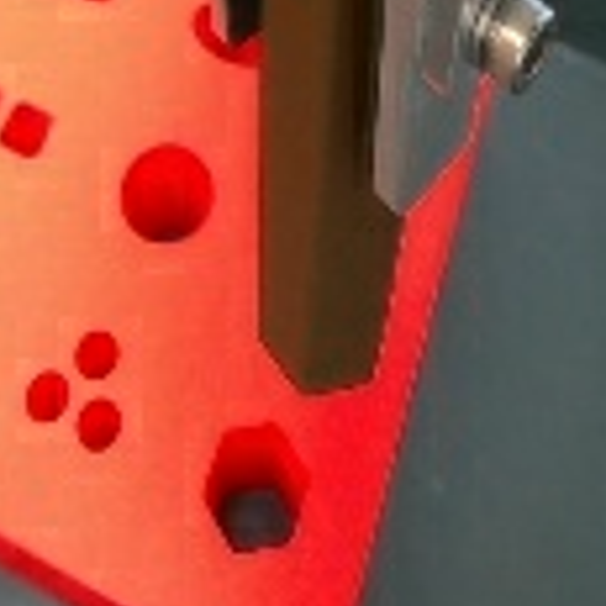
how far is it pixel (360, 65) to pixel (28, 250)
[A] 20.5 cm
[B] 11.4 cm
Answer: A
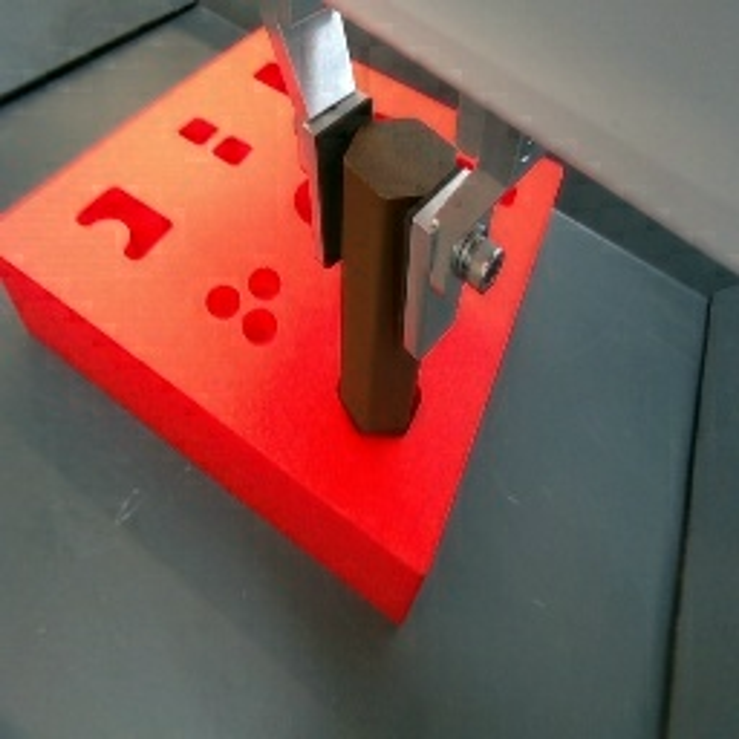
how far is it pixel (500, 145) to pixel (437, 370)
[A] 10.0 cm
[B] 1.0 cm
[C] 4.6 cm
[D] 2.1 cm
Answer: A
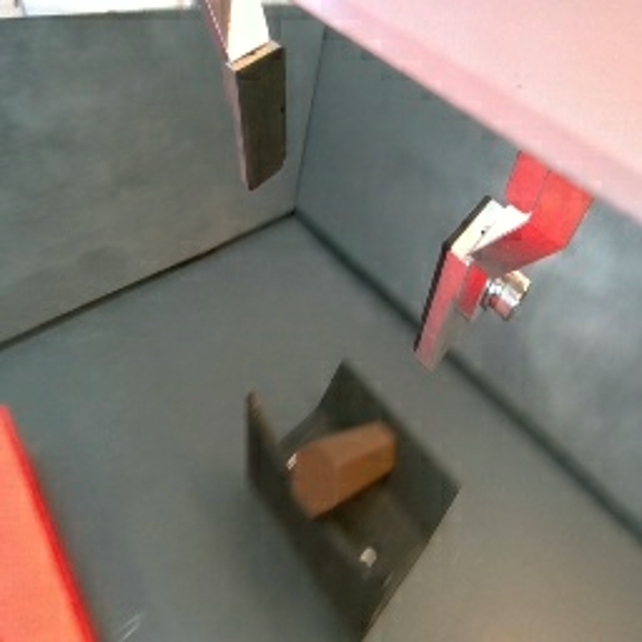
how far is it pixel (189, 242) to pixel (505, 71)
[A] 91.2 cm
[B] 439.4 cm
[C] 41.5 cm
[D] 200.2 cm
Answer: C
